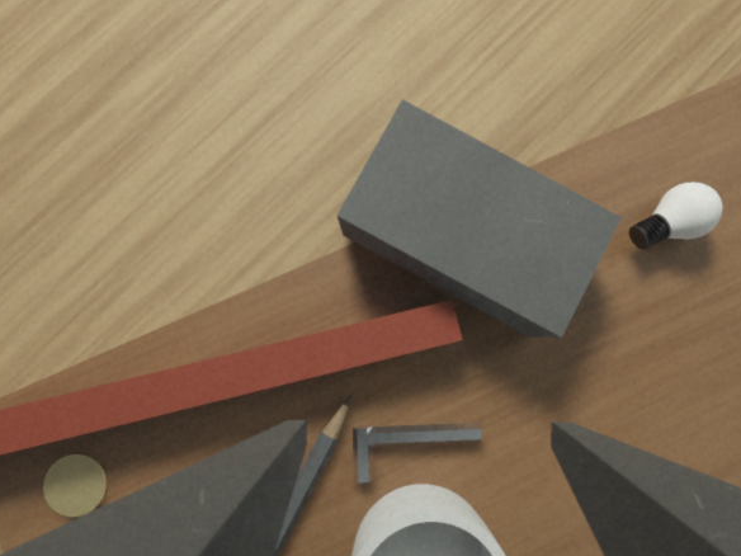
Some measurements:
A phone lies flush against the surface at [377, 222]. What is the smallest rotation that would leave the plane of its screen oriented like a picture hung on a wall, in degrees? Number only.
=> 90
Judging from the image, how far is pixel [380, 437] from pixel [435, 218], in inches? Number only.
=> 3.7
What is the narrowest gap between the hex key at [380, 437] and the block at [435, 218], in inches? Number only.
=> 1.7
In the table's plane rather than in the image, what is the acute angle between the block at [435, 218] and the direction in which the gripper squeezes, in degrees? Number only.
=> 28
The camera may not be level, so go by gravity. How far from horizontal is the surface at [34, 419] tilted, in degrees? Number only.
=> 0
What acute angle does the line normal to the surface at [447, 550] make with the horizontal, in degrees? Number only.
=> 90
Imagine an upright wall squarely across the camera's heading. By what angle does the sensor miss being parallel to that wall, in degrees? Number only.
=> 83
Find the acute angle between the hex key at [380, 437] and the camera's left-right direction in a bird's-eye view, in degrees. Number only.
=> 1
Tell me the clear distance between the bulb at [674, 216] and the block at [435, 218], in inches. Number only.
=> 0.7
